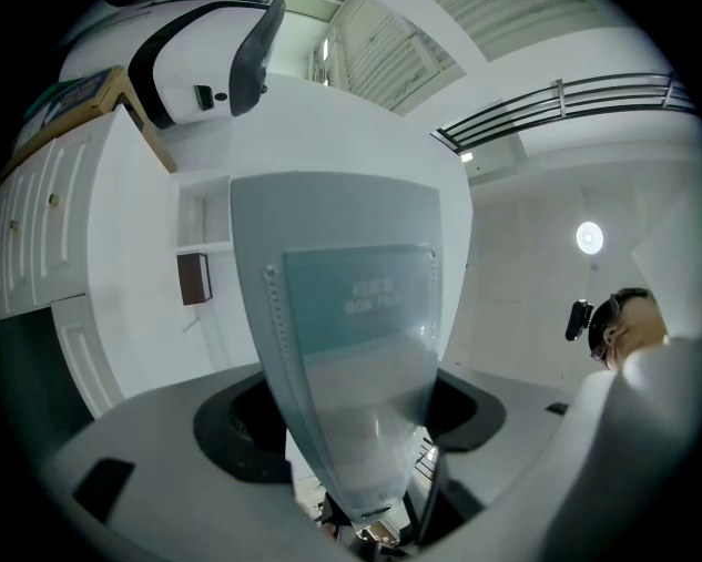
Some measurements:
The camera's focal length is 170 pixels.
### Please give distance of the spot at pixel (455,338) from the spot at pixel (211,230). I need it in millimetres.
4214

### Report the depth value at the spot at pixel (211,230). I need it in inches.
22.4

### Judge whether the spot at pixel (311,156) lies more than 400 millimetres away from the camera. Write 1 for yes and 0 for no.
1

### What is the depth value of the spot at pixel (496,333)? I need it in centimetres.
254.4

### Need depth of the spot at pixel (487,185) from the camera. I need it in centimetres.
226.5

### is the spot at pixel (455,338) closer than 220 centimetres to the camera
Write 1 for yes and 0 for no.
0

